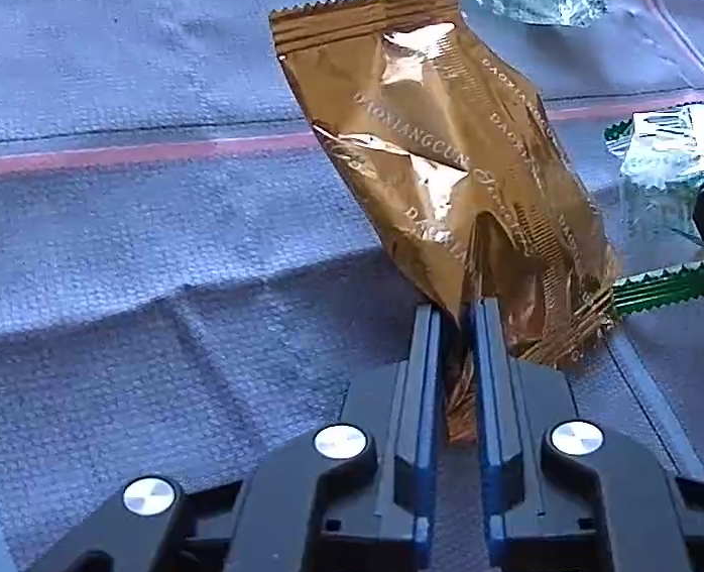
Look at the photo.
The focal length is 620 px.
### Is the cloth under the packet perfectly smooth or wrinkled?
The cloth is wrinkled, with visible creases.

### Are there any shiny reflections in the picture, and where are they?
Yes, there are bright reflections on the shiny foil packet.

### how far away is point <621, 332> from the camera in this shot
16.7 cm

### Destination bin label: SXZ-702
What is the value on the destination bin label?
SXZ-702

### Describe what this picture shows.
A black gripper with blue-lined fingers is at a shiny golden-brown foil packet on a blue-grey cloth, with some clear and green wrappers nearby.

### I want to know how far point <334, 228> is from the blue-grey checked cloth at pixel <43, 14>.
10.0 cm

